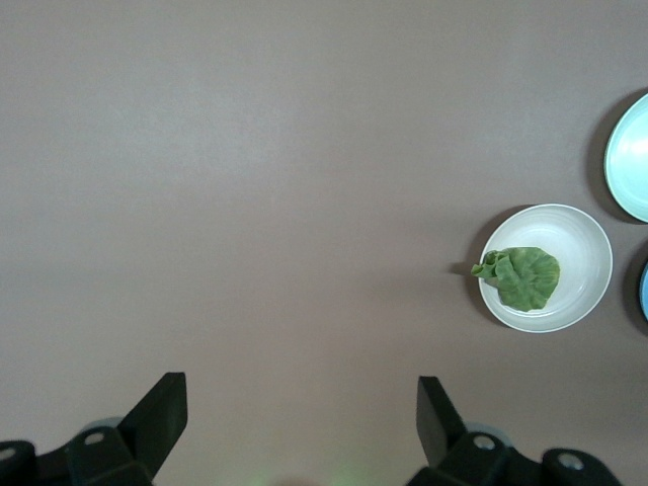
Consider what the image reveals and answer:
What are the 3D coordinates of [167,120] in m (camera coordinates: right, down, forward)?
(-0.233, -0.185, 0.570)

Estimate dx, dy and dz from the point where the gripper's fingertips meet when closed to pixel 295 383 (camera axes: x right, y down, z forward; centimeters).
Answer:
(-4.3, 16.2, 48.4)

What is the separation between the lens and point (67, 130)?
0.575 metres

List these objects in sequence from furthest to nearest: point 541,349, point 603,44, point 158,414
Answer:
point 541,349
point 603,44
point 158,414

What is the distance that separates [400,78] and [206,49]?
27.7 cm

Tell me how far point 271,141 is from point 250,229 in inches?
5.32

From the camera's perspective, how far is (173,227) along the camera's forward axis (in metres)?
0.601

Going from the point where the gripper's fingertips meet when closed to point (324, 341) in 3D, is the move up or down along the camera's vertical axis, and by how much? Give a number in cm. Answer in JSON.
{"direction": "down", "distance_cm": 9.0}

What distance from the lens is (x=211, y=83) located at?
1.833 ft

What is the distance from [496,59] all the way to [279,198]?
1.198ft

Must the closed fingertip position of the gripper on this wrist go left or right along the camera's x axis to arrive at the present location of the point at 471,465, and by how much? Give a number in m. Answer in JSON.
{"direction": "right", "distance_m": 0.046}

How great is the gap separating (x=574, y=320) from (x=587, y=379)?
12.2 centimetres

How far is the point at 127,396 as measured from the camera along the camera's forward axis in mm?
658

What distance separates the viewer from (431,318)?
0.622 m

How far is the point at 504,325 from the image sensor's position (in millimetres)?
622

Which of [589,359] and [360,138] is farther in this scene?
[589,359]

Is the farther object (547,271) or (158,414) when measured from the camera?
(547,271)

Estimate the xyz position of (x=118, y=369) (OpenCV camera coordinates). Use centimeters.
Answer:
(-34.7, 20.3, 64.9)

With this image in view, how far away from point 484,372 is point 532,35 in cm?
50.7

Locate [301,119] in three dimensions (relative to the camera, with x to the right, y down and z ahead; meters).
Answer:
(-0.037, -0.184, 0.566)

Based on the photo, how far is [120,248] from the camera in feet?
1.998

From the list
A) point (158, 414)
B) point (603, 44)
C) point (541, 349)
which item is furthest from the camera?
point (541, 349)

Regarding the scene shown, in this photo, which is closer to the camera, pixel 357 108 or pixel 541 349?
pixel 357 108

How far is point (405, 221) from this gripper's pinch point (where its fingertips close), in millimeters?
459

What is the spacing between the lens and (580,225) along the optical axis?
1.885 feet

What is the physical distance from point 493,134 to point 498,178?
0.065 m

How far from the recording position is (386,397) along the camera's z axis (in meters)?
0.650
